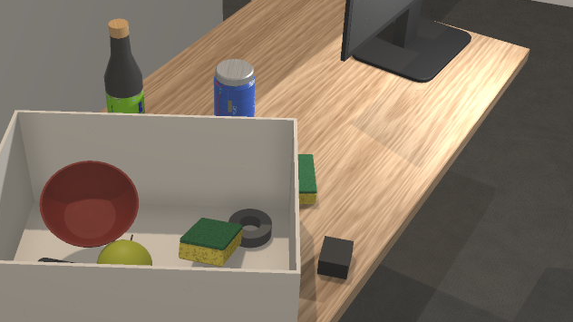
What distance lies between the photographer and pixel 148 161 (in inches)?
48.26

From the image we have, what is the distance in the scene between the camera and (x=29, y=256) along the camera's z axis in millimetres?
1181

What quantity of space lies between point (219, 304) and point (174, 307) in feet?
0.178

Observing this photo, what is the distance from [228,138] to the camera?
1.199 metres

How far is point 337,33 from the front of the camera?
5.624 feet

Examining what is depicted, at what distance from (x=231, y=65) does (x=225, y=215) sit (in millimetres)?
247

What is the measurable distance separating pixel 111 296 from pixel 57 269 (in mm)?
72

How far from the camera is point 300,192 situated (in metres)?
1.281

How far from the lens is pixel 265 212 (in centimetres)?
127.5

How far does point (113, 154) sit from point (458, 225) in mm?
1496

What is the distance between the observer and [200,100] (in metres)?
1.508

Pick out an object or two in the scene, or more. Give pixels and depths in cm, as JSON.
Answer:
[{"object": "block", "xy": [335, 258], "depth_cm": 117.3}, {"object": "bowl", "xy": [89, 203], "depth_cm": 116.6}, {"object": "jar", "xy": [234, 89], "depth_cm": 132.3}, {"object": "sponge", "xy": [210, 241], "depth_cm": 112.0}]

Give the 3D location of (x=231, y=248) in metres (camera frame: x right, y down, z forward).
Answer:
(-0.075, 0.121, 1.151)

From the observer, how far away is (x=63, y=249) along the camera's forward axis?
47.00 inches

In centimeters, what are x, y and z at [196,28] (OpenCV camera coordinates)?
(-21.5, -31.6, 199.2)
